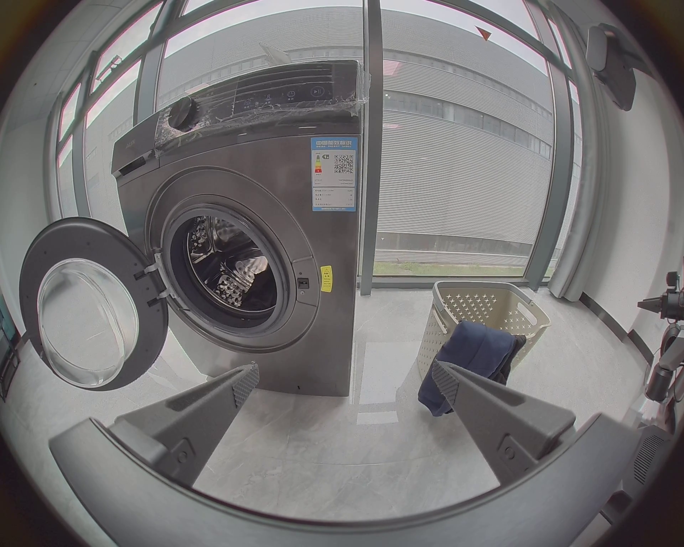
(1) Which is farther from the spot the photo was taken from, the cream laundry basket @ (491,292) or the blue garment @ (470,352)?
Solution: The more distant is the cream laundry basket.
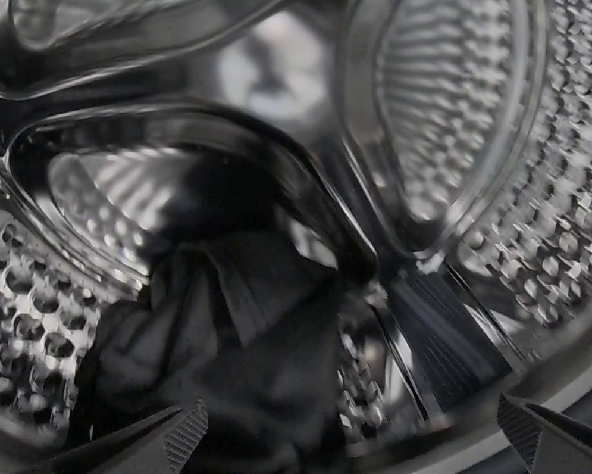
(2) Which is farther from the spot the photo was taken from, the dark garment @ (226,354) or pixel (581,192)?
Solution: The more distant is pixel (581,192).
